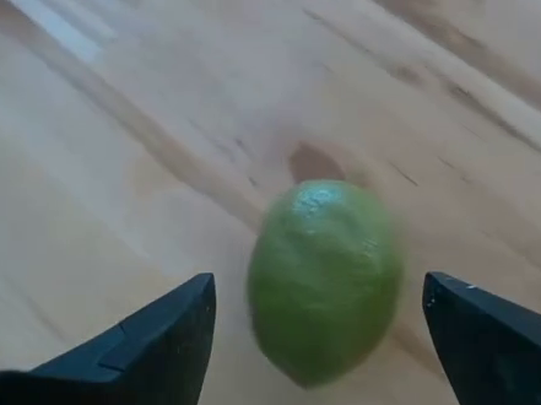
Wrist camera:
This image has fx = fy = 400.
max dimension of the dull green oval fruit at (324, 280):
63 mm
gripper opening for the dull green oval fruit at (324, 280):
45 mm
